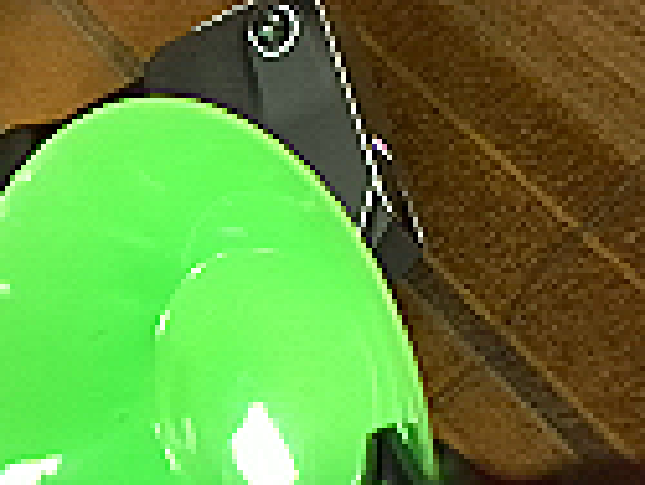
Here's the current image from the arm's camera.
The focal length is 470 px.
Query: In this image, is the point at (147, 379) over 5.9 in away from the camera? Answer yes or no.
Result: yes
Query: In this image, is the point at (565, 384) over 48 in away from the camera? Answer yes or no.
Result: no
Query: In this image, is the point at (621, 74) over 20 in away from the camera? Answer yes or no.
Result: yes
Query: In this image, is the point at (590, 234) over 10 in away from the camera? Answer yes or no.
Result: yes
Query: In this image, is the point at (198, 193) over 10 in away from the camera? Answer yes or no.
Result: no
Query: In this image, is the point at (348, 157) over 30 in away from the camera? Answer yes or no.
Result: no
